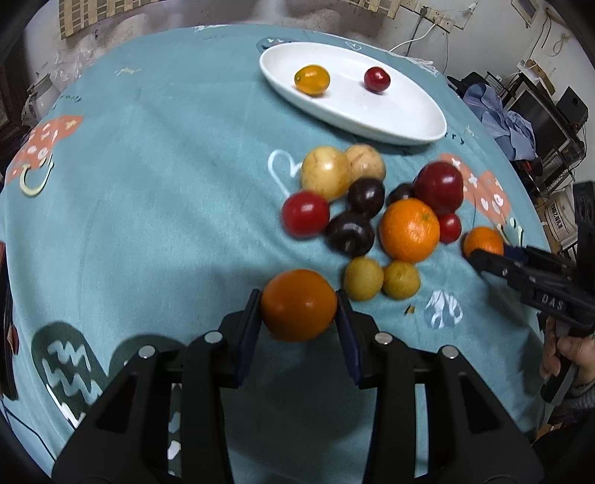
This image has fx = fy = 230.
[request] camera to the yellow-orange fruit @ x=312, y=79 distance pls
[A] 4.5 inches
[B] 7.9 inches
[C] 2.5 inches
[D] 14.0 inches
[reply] [B]
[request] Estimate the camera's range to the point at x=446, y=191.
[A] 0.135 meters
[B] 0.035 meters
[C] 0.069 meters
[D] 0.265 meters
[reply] [A]
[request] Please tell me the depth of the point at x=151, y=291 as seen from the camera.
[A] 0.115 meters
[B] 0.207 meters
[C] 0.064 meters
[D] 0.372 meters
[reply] [A]
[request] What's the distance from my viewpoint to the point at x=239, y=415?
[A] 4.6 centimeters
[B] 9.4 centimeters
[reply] [B]
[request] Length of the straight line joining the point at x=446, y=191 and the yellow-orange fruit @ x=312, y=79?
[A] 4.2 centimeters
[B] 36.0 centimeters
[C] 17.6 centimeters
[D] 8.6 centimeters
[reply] [C]
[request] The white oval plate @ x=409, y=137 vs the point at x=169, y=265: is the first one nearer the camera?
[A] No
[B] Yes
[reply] [A]
